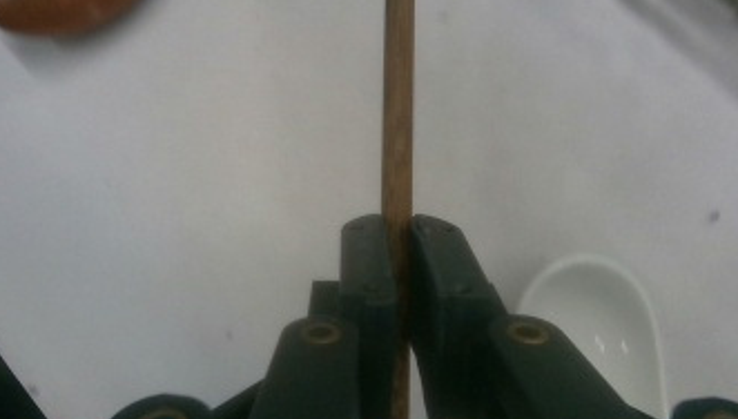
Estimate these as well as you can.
Depth order question: does the small white spoon at (596, 322) come after the thin brown chopstick at (397, 88) going away from the camera? Yep
Quick one: depth of point (386, 288)? 2.8 inches
Can you tell how far point (18, 226) is from the camera? 6.5 inches
Can you measure point (509, 186) to the thin brown chopstick at (397, 88)? 3.5 inches
